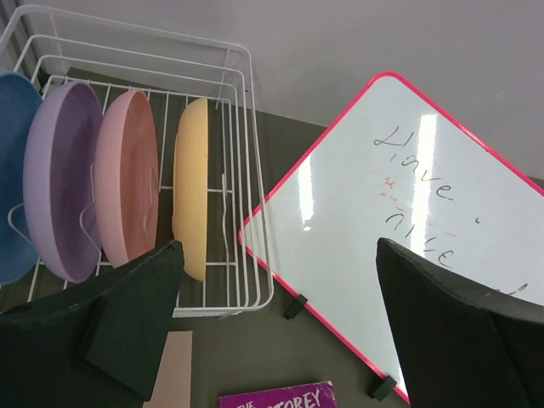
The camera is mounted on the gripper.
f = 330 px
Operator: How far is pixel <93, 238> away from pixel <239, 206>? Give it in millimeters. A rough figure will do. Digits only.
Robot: 197
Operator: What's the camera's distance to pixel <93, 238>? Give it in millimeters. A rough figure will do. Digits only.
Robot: 361
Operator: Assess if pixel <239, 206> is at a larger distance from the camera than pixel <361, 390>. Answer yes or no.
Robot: Yes.
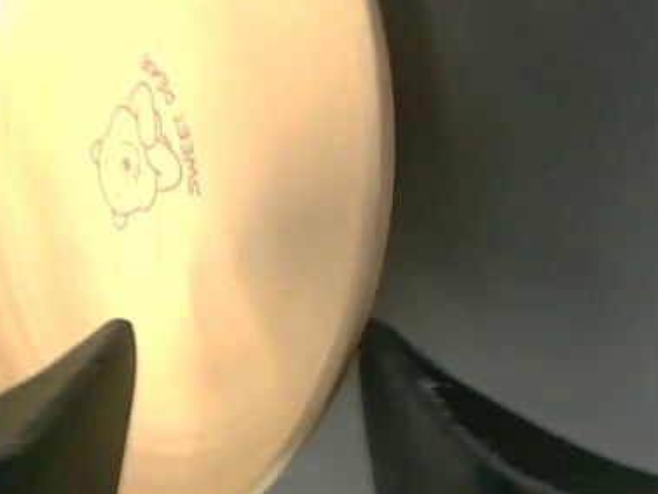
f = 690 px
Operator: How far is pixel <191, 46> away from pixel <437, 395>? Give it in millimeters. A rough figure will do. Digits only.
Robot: 112
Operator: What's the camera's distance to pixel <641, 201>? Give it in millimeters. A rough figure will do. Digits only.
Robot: 143
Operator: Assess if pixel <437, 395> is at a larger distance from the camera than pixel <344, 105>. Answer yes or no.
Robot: No.
